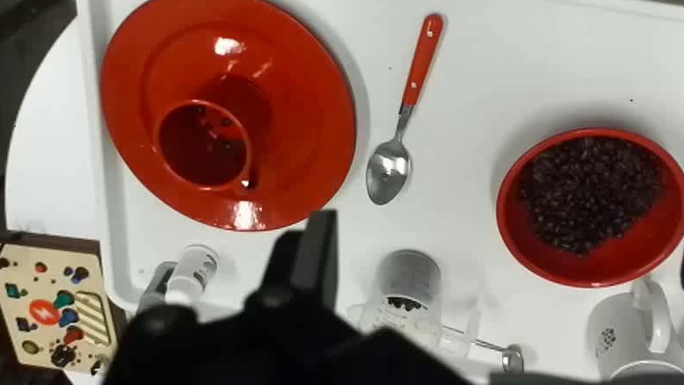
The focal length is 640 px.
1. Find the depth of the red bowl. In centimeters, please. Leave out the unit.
59.8
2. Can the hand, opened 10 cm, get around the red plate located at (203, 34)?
No.
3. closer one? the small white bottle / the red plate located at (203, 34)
red plate
